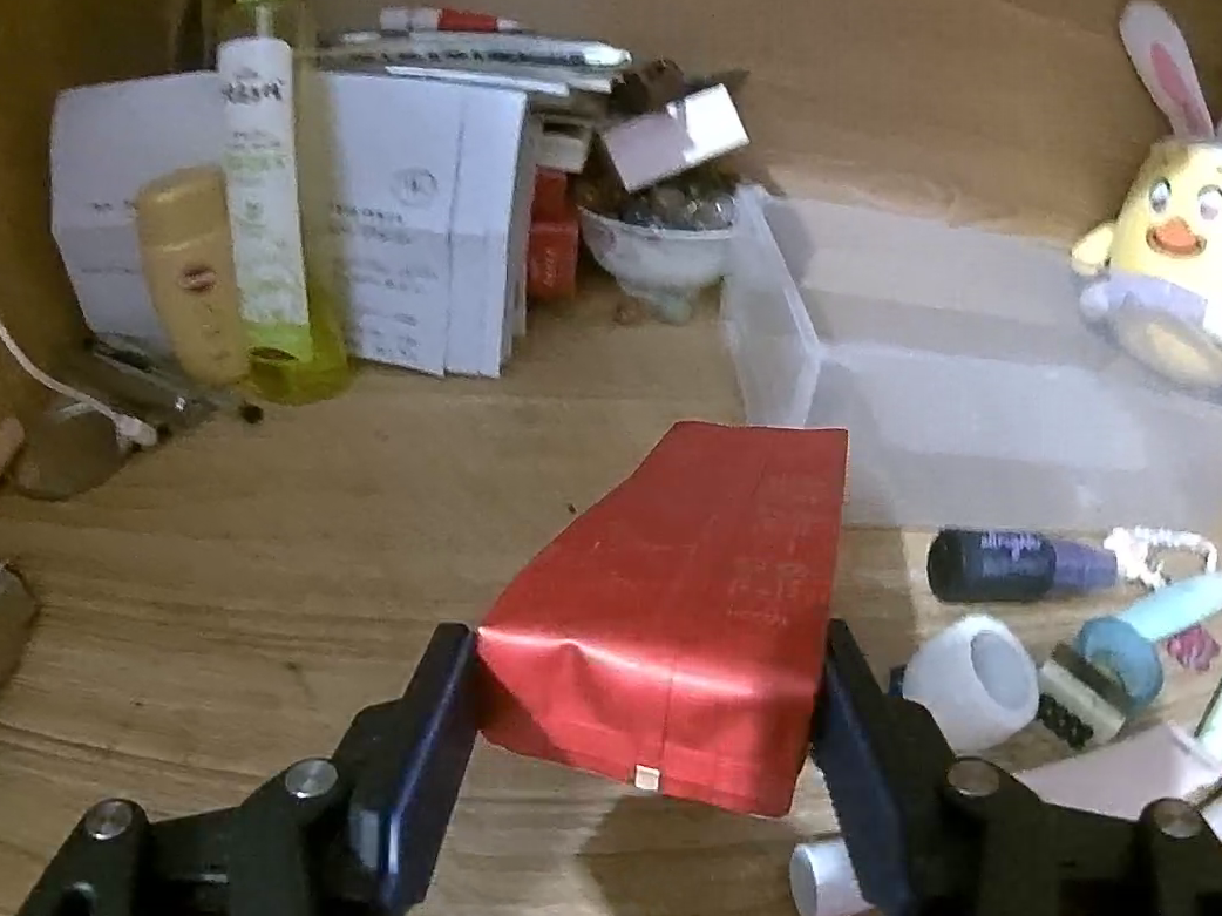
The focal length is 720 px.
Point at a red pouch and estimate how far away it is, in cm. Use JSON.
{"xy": [659, 649], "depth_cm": 10.1}
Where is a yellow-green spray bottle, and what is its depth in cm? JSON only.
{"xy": [276, 161], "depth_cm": 23.2}
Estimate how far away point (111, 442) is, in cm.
25.5
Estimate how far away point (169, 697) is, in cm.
17.6
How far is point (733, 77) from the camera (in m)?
0.362
